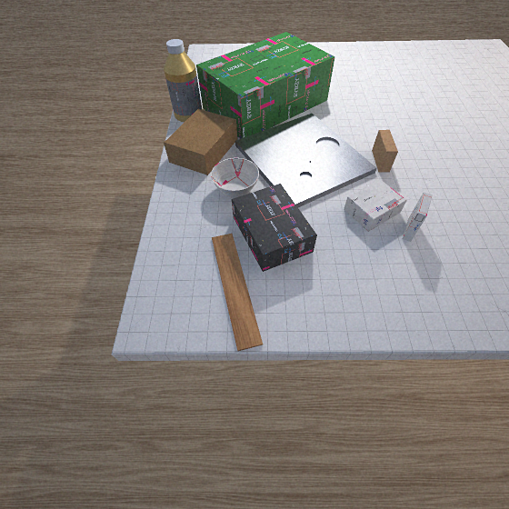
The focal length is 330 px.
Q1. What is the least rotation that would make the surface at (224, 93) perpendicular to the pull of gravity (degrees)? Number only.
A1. 90

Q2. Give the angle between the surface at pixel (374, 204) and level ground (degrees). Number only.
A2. 0

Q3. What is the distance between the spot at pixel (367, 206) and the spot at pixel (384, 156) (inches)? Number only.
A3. 5

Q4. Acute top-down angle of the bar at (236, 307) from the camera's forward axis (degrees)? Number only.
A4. 13

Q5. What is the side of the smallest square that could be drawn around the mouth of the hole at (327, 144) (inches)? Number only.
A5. 2

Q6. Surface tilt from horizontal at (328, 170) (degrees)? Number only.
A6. 0

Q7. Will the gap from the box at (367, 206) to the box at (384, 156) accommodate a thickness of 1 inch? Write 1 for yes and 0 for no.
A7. 1

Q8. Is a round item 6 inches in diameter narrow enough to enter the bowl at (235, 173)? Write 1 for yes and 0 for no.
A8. 0

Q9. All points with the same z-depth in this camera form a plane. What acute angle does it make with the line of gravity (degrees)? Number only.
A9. 55

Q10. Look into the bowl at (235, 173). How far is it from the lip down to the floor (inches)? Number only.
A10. 1

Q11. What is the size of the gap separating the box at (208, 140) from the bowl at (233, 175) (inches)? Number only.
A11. 1

